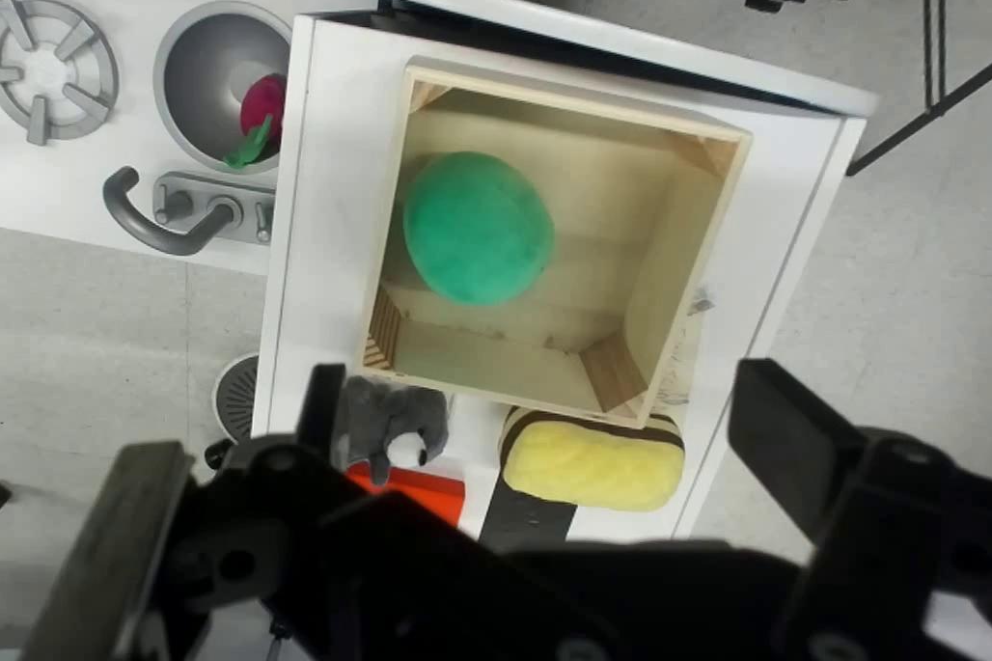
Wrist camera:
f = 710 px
On screen, is the pale wooden box located at (628, 160) positioned down or up compared with the grey plush toy? up
To place the pale wooden box located at (628, 160) at the grey plush toy, which direction across the image would it travel, left or right? left
Is the pale wooden box located at (628, 160) too broad to fit between fingers with a 30 centimetres opening? Return a boolean. false
